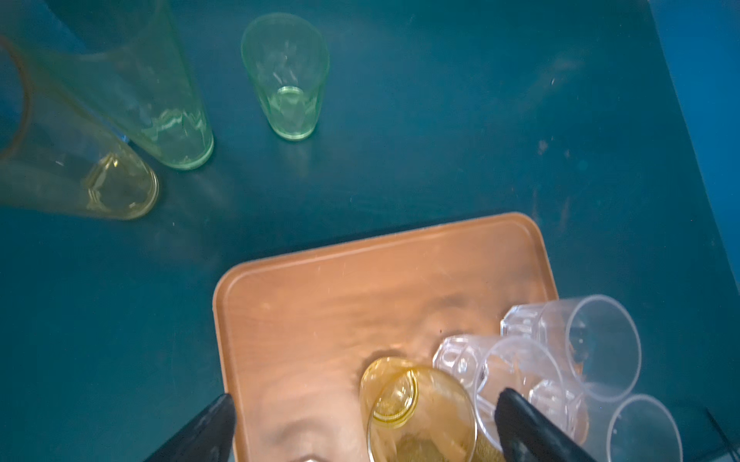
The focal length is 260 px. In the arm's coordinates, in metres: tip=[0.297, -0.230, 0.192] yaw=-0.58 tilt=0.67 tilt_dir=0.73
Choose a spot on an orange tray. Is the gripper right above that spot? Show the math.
Orange tray: at (314, 312)
Spot straight below the gripper: (326, 339)
Offset right in the image ≈ -0.013 m
Offset up in the image ≈ 0.026 m
Image right, in the arm's axes = (cos(yaw), sin(yaw)) = (cos(-0.58), sin(-0.58)) = (0.836, -0.548)
Image up, in the arm's axes = (-sin(yaw), cos(yaw)) = (0.548, 0.836)
Move = offset right × image right + offset up × image up = -0.013 × (0.836, -0.548) + 0.026 × (0.548, 0.836) = (0.003, 0.029) m
Target = tip + move = (0.297, -0.230) + (0.003, 0.029) = (0.300, -0.201) m
Distance to move = √(0.003² + 0.029²) = 0.029 m
Lined up (within 0.02 m)? 0.029 ≥ 0.02, so no
